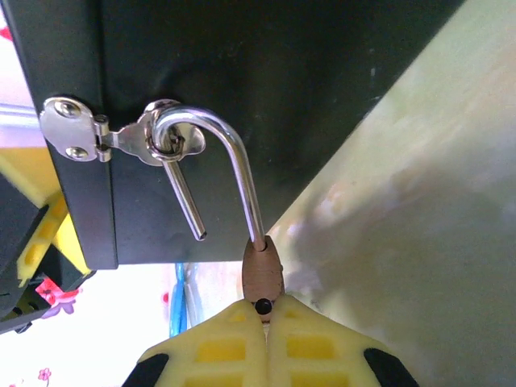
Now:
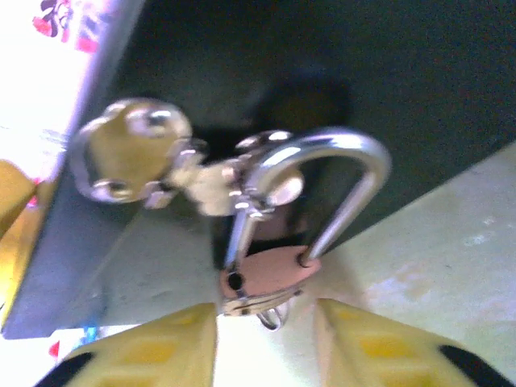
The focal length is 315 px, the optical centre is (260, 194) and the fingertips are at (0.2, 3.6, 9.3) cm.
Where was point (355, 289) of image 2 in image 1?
[308, 212]
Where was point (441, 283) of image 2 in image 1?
[350, 197]
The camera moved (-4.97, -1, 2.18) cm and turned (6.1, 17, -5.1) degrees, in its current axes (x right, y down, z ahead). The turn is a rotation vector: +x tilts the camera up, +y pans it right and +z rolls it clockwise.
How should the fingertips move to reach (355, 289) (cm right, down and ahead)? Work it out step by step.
Match in image 1: (308, 212)
Lens distortion: small
Without the rotation = (308, 212) rotated by (-6.1, -17, 5.1) degrees = (211, 246)
Disparity in x = 211 − 355 = -144 px
Pixels from centre = 211 − 260 = -49 px
Depth = (focal length × move right − pixels from centre × move ahead) / disparity = (315 × (-4.97) − (-49) × 2.18) / (-144) = (-1565.55 − (-106.82)) / (-144) = -1458.73 / (-144) = 10.1 cm
Right of the camera = (x − centre x) × depth / focal length = (355 − 260) × 10.1 / 315 = 3.0 cm
Down from the camera = (y − centre y) × depth / focal length = (289 − 194) × 10.1 / 315 = 3.0 cm
Offset = (right, down, depth) − fingertips = (3.0, 3.0, 10.1) − (0.2, 3.6, 9.3) = (2.8, -0.6, 0.8) cm
Between the fingers? maybe
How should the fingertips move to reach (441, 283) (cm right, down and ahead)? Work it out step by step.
Match in image 1: (350, 197)
Lens distortion: small
Without the rotation = (350, 197) rotated by (-6.1, -17, 5.1) degrees = (252, 234)
Disparity in x = 252 − 441 = -189 px
Pixels from centre = 252 − 260 = -8 px
Depth = (focal length × move right − pixels from centre × move ahead) / disparity = (315 × (-4.97) − (-8) × 2.18) / (-189) = (-1565.55 − (-17.44)) / (-189) = -1548.11 / (-189) = 8.2 cm
Right of the camera = (x − centre x) × depth / focal length = (441 − 260) × 8.2 / 315 = 4.7 cm
Down from the camera = (y − centre y) × depth / focal length = (283 − 194) × 8.2 / 315 = 2.3 cm
Offset = (right, down, depth) − fingertips = (4.7, 2.3, 8.2) − (0.2, 3.6, 9.3) = (4.5, -1.3, -1.1) cm
Between the fingers? maybe
